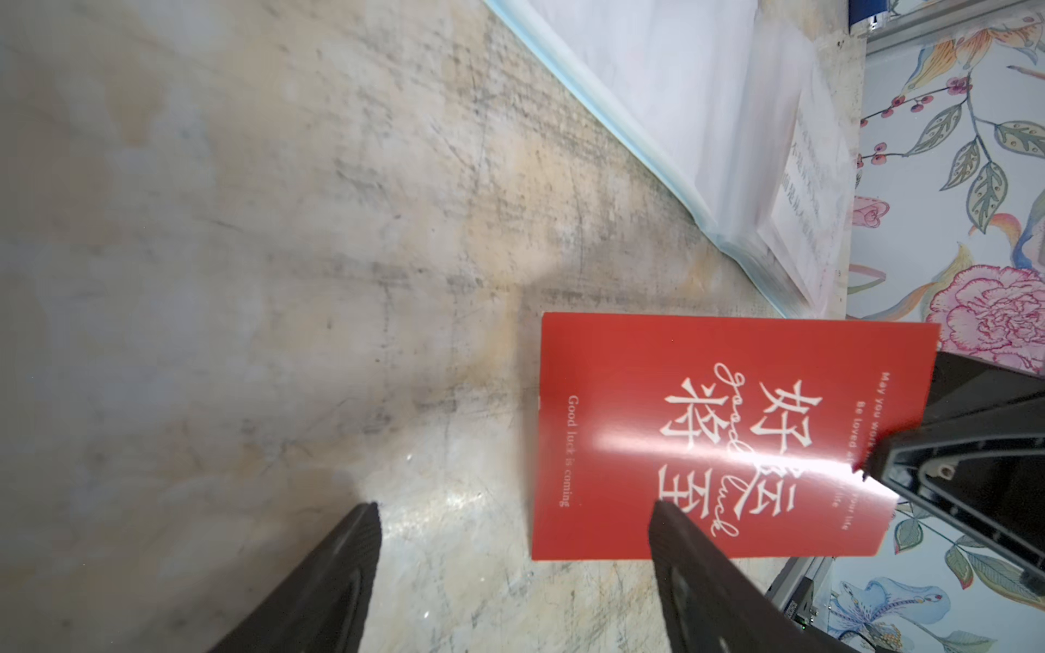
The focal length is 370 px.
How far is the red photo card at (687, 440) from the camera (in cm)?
13.4
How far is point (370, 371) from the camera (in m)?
0.100
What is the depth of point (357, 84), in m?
0.093
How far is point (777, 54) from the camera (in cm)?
22.4
